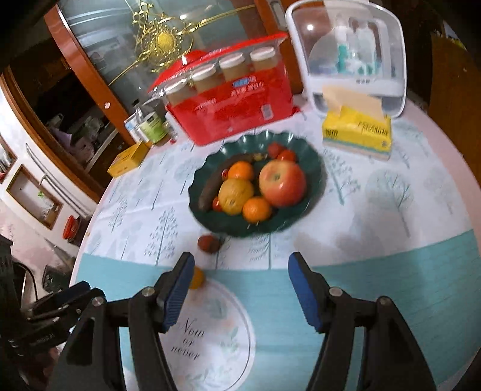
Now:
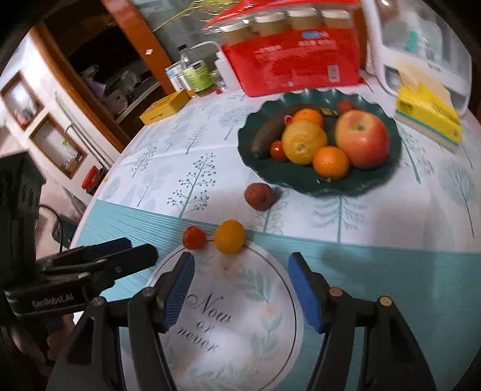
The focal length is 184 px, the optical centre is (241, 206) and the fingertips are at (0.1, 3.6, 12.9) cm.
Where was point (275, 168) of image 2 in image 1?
[218, 219]
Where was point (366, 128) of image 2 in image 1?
[281, 177]
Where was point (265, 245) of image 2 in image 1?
[218, 279]
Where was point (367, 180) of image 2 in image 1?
[286, 218]
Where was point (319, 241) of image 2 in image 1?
[255, 270]
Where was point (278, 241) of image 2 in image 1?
[227, 274]
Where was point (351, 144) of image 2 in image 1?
[270, 192]
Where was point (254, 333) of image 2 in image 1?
[221, 341]
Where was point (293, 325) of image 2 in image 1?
[246, 333]
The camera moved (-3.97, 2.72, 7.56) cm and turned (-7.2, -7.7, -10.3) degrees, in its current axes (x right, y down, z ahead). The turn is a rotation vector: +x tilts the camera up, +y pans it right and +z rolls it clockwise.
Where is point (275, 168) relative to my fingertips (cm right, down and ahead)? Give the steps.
Same point in image 1: (218, 219)
Lens distortion: small
With the camera's turn undone = (218, 219) rotated by (7.2, 7.7, 10.3) degrees = (243, 194)
Disparity in x = 243 − 275 = -32 px
Pixels from centre = 243 − 241 = 2 px
Depth = (focal length × move right − pixels from centre × move ahead) ÷ disparity = (184 × (-3.97) − 2 × 7.56) ÷ (-32) = (-730.48 − 15.12) ÷ (-32) = -745.6 ÷ (-32) = 23.3 cm
Right of the camera ≈ 4.5 cm
Down from the camera ≈ -5.0 cm
From the fingertips = (right, down, depth) − fingertips = (4.5, -5.0, 23.3) − (0.1, 3.6, 12.9) = (4.4, -8.6, 10.4) cm
Would closing now pinch that exact spot? no
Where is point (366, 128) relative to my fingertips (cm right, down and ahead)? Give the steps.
Same point in image 1: (281, 177)
Lens distortion: too large to triangulate
Depth ≈ 14.7 cm
Right of the camera ≈ 13.2 cm
Down from the camera ≈ -8.2 cm
From the fingertips = (right, down, depth) − fingertips = (13.2, -8.2, 14.7) − (0.1, 3.6, 12.9) = (13.1, -11.8, 1.8) cm
Would closing now pinch that exact spot? no
